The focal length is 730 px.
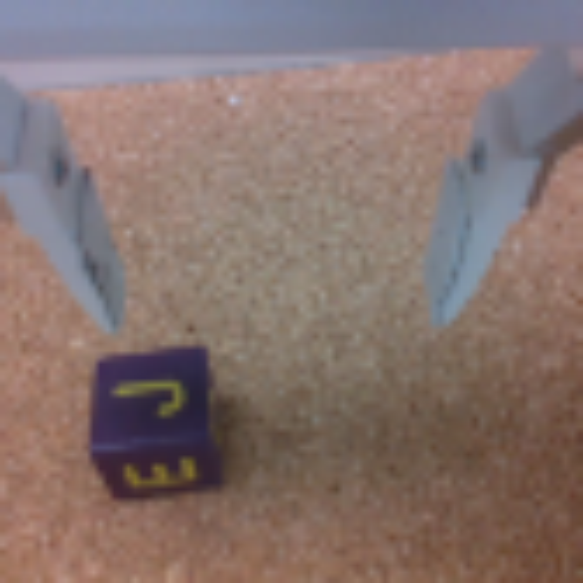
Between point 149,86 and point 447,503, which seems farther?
point 149,86

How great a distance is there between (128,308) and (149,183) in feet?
0.230

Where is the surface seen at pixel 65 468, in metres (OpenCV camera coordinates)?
(-0.077, 0.059, 0.244)

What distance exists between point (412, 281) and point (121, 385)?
0.396ft

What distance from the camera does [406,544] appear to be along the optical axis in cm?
22.2

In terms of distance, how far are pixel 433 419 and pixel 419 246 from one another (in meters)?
0.079

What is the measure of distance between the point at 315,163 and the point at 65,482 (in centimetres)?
17.2

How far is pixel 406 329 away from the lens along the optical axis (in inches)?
10.66

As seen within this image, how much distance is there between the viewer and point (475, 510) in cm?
22.7

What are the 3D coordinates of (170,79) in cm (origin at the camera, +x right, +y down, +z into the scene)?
(-6.5, -10.9, 37.5)

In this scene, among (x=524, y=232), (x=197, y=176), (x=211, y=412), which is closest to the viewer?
(x=211, y=412)

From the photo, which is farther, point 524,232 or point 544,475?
point 524,232

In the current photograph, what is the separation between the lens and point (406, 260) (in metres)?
0.291

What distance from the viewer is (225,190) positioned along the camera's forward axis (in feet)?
1.058

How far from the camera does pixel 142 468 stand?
0.220 meters

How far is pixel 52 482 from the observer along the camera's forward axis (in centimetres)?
24.2

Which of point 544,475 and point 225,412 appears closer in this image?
point 544,475

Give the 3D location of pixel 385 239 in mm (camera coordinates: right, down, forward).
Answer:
(36, -22, 299)

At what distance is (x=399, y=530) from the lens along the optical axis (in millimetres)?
225

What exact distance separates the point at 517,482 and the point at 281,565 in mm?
78

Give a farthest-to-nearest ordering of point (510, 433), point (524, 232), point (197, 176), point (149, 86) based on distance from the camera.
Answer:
point (149, 86)
point (197, 176)
point (524, 232)
point (510, 433)

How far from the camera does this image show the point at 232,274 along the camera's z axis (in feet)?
0.960

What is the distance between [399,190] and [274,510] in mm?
150
